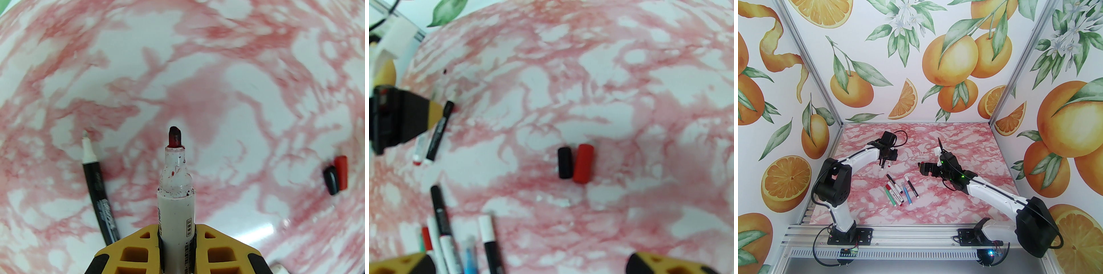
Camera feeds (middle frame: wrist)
Measured against the claw, the red cap near (583, 163) lies right.
Projected onto the approach axis, the distance from the fingertips to the red cap near (583, 163) comes to 13.0 cm.
To grasp the white cap near (486, 228), the jaws have to slide left.
The forward offset of the white cap near (486, 228) from the gripper's fingertips along the tool axis is 12.4 cm.
The horizontal offset in the image from the tool tip to the black cap near (564, 163) is 3.1 cm to the right.
